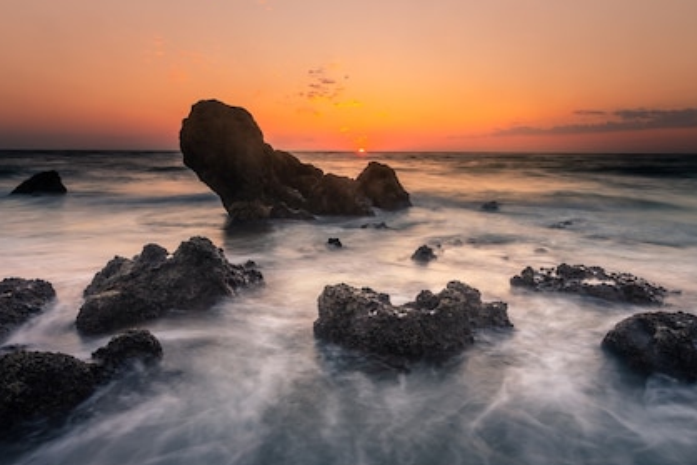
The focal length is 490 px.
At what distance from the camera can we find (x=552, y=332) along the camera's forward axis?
668cm

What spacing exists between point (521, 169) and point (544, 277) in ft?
207

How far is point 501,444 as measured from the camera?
434 centimetres

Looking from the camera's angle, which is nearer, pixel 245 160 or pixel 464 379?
pixel 464 379

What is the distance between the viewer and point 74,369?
15.5 ft

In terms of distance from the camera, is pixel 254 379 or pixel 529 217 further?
pixel 529 217

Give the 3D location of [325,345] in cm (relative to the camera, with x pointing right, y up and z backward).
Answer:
(-28, -143, -615)

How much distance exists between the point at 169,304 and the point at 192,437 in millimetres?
3090

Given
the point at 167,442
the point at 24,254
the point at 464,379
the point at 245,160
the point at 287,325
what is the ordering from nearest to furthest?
the point at 167,442 < the point at 464,379 < the point at 287,325 < the point at 24,254 < the point at 245,160

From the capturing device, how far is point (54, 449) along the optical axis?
4.05 meters

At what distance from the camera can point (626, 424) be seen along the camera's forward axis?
15.0 ft

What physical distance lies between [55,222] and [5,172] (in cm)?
4030

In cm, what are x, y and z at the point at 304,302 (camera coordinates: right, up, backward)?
(-72, -116, -807)

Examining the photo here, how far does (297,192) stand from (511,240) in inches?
315

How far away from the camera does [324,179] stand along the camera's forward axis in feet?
61.4

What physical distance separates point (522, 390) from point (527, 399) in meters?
0.16

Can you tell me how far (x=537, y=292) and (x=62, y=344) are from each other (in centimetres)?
712

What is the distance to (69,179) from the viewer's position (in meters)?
41.7

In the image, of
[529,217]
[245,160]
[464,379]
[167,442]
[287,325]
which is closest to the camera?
[167,442]

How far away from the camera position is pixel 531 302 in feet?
25.9

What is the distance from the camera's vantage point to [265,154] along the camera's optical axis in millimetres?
18151

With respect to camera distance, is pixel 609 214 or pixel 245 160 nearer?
pixel 245 160

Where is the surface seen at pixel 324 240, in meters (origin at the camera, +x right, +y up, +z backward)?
(-0.65, -0.24, -13.45)
